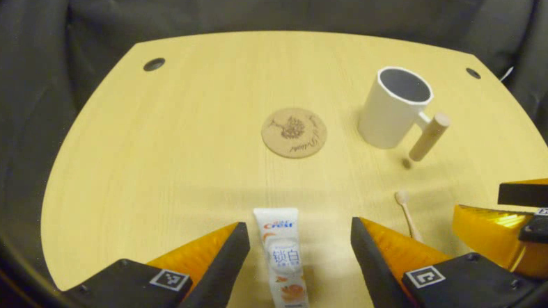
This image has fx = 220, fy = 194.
Tell me if the round tan coaster would slide into a 5 cm opening without touching the sides. No.
Measure the straight-line distance from the cup seen at [395, 119] to the round tan coaster seen at [293, 131]. Reply in plain English. Estimated: 13.6 cm.
